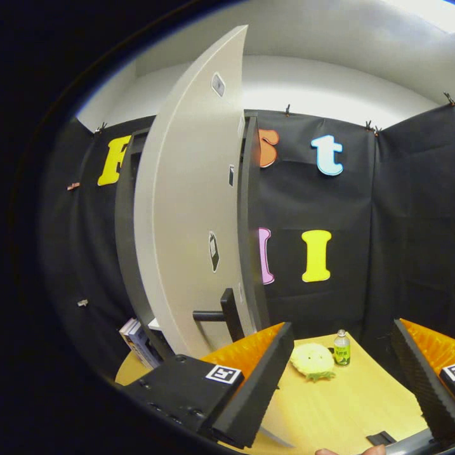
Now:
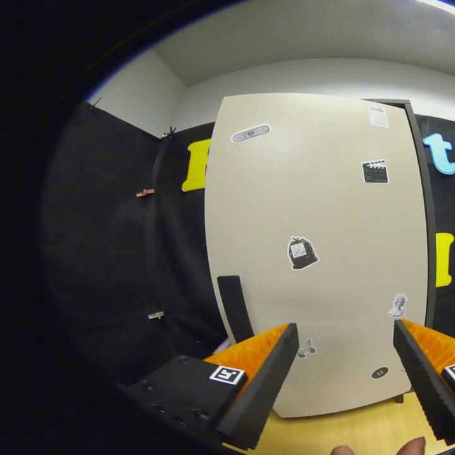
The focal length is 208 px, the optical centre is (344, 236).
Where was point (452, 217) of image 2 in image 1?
[329, 216]
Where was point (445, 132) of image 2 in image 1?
[340, 135]
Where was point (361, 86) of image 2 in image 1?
[270, 88]
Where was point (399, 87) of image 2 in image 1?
[312, 87]
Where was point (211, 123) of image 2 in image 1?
[137, 121]
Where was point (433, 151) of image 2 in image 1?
[319, 153]
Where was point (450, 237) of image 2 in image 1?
[327, 235]
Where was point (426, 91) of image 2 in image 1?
[340, 92]
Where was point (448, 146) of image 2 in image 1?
[338, 148]
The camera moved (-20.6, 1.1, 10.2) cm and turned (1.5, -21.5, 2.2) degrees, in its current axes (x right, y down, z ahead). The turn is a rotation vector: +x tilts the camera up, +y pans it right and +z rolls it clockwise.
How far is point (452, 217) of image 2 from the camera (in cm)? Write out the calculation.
Same point in image 1: (329, 216)
Lens distortion: too large to triangulate
Depth ≈ 91.3 cm
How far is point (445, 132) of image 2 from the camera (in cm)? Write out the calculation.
Same point in image 1: (340, 135)
Lens distortion: too large to triangulate
Depth ≈ 88.1 cm
